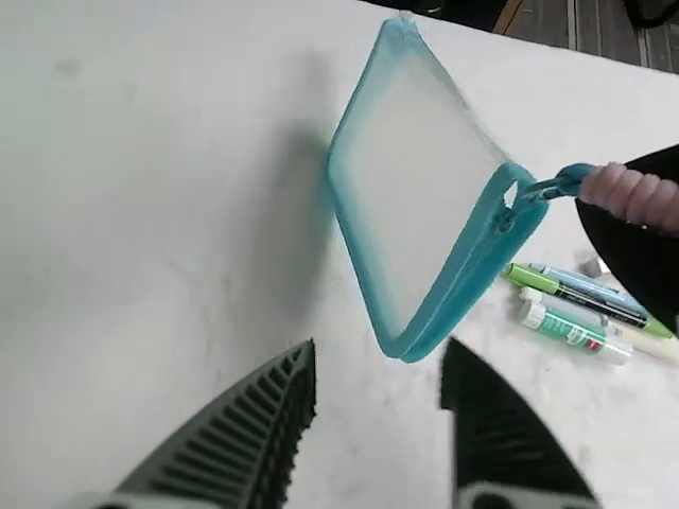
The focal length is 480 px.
The stationery at column 574, row 301 lies at roughly 370 mm from the camera.
The distance separating the pouch at column 418, row 180 and the stationery at column 574, row 301 is roughly 192 mm.
Measured from the camera, the pouch at column 418, row 180 is 259 mm away.
Pixel column 551, row 217 sits 393 mm from the camera.
Pixel column 89, row 484 sits 290 mm from the camera.
From the viewpoint of this photo, pixel column 309, row 196 is 374 mm away.
The distance between the lens and pixel column 413, row 340 is 239 mm.
